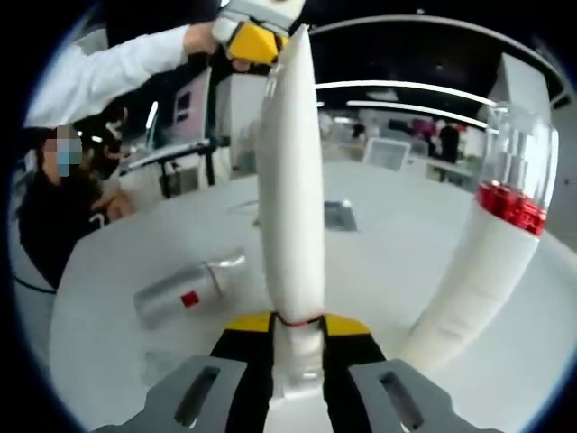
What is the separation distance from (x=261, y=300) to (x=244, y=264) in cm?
3.9

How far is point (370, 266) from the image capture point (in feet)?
0.66

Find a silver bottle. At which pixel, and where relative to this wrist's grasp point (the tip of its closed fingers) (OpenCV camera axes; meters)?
[180, 293], offset (-0.116, 0.005, 0.009)

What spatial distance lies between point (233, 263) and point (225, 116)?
13.524ft

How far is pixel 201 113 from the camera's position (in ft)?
1.52

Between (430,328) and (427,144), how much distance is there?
4206 millimetres

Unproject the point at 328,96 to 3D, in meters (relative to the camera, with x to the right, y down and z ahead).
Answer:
(0.661, -2.938, 3.602)

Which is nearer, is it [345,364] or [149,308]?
[345,364]

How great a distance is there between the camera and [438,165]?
1.72m

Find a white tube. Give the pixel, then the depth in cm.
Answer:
(290, 180), 8.1 cm

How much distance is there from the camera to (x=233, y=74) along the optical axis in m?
2.78

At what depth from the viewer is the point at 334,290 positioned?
0.17 meters

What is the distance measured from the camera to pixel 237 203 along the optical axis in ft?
1.23

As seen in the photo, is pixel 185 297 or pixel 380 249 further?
pixel 380 249

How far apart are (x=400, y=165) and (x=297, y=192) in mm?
1843

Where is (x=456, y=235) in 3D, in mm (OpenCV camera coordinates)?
(281, 19, 257)

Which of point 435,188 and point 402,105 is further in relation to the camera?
point 402,105

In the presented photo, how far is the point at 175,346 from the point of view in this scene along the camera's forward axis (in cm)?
10.4

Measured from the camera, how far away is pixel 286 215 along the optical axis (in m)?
0.08
